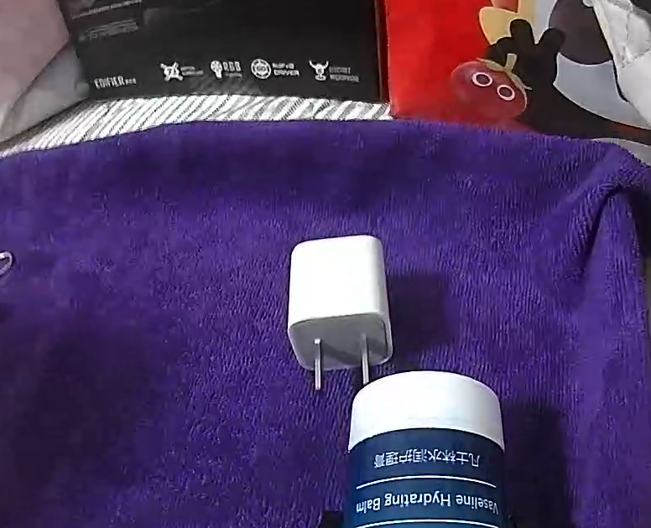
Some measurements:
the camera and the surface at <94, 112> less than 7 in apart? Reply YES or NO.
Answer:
NO
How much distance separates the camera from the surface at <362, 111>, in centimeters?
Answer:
25.4
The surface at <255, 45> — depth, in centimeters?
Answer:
25.8
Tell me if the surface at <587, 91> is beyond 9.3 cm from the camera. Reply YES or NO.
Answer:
YES
